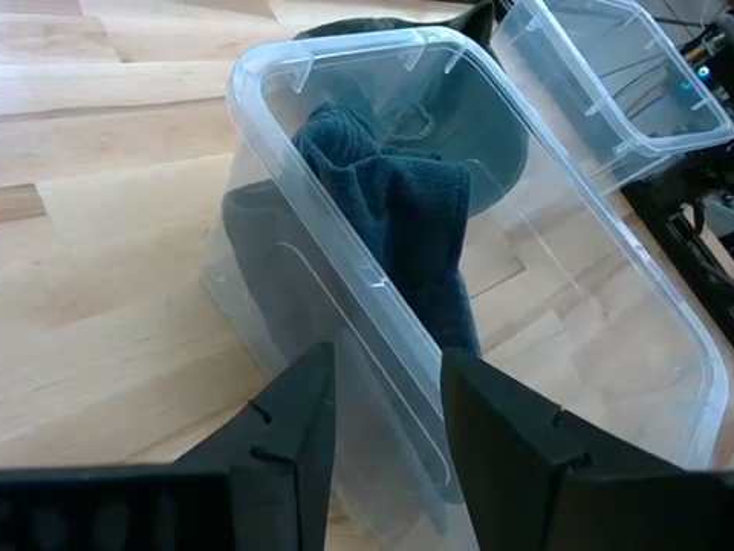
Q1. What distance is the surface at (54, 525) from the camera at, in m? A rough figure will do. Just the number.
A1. 0.04

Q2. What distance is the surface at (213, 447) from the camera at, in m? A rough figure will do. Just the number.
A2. 0.06

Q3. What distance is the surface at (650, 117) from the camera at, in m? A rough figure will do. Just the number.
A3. 0.59

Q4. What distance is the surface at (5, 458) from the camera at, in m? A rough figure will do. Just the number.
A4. 0.21

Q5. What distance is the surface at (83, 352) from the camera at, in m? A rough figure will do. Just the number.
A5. 0.25

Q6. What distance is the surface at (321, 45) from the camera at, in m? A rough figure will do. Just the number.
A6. 0.22

